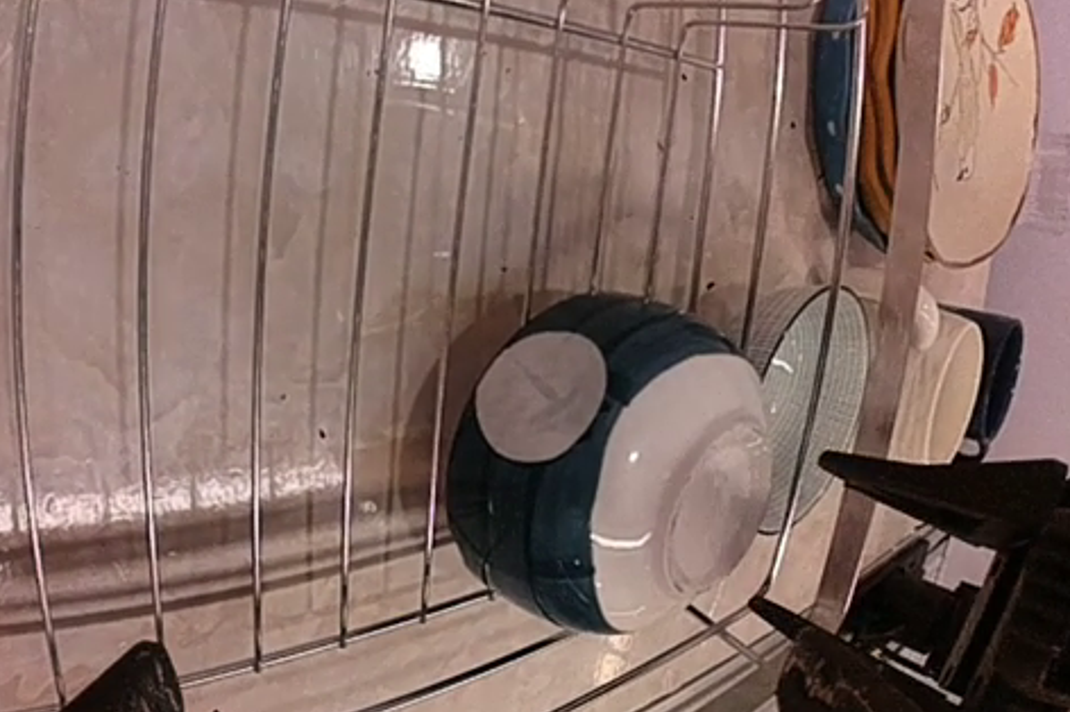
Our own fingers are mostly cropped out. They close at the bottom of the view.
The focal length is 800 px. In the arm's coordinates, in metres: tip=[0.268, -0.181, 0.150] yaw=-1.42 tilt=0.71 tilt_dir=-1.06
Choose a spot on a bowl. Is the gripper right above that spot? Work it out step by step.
Bowl: at (610, 445)
Where the gripper would land: (143, 391)
Offset right in the image ≈ 0.099 m
Offset up in the image ≈ -0.018 m
Image right, in the arm's axes = (cos(yaw), sin(yaw)) = (cos(-1.42), sin(-1.42)) = (0.150, -0.989)
Image up, in the arm's axes = (-sin(yaw), cos(yaw)) = (0.989, 0.150)
Move = offset right × image right + offset up × image up = 0.099 × (0.150, -0.989) + (-0.018) × (0.989, 0.150) = (-0.003, -0.101) m
Target = tip + move = (0.268, -0.181) + (-0.003, -0.101) = (0.265, -0.282) m
Distance to move = √((-0.003)² + (-0.101)²) = 0.101 m
Lined up (within 0.02 m)? 0.101 ≥ 0.02, so no
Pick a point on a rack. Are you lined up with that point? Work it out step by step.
Rack: at (236, 82)
Where the gripper would land: (143, 391)
Offset right in the image ≈ 0.033 m
Offset up in the image ≈ 0.080 m
Image right, in the arm's axes = (cos(yaw), sin(yaw)) = (cos(-1.42), sin(-1.42)) = (0.150, -0.989)
Image up, in the arm's axes = (-sin(yaw), cos(yaw)) = (0.989, 0.150)
Move = offset right × image right + offset up × image up = 0.033 × (0.150, -0.989) + 0.080 × (0.989, 0.150) = (0.084, -0.021) m
Target = tip + move = (0.268, -0.181) + (0.084, -0.021) = (0.352, -0.202) m
Distance to move = √(0.084² + (-0.021)²) = 0.087 m
Lined up (within 0.02 m)? 0.087 ≥ 0.02, so no
